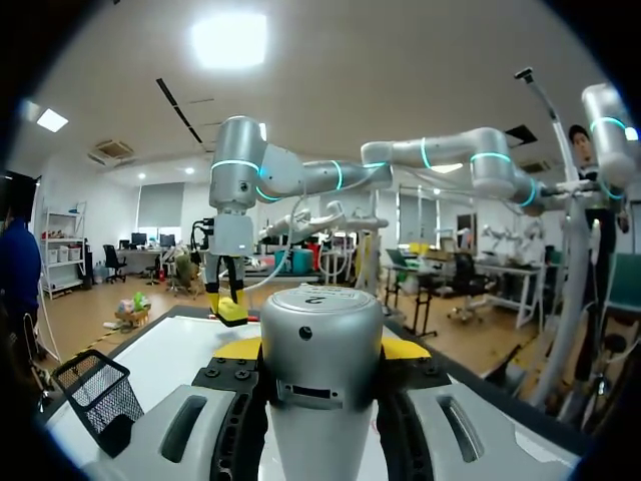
* **camera-to-point at (x=449, y=271) distance (cm):** 304
* **the point at (x=236, y=254) compared to the point at (x=341, y=117), nearer:** point at (x=236, y=254)
* **farther from camera (the point at (x=374, y=127) vs the point at (x=351, y=349)):** point at (x=374, y=127)
* **est. distance the point at (x=374, y=127) to the point at (x=351, y=349) (cm):** 321
